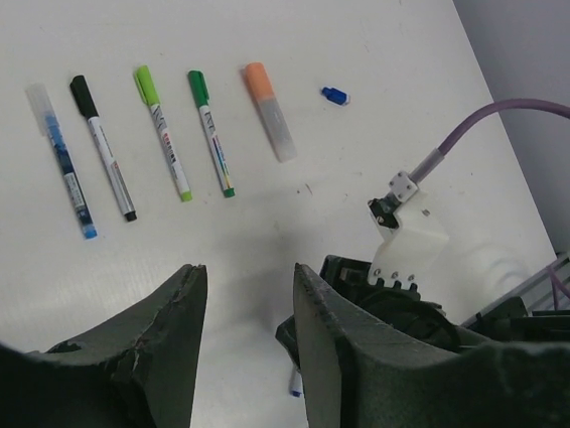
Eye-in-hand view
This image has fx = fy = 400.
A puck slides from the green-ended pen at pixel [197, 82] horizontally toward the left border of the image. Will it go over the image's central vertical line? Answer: No
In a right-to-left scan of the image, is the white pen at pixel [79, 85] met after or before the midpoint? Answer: After
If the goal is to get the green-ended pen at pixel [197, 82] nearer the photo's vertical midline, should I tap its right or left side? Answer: Left
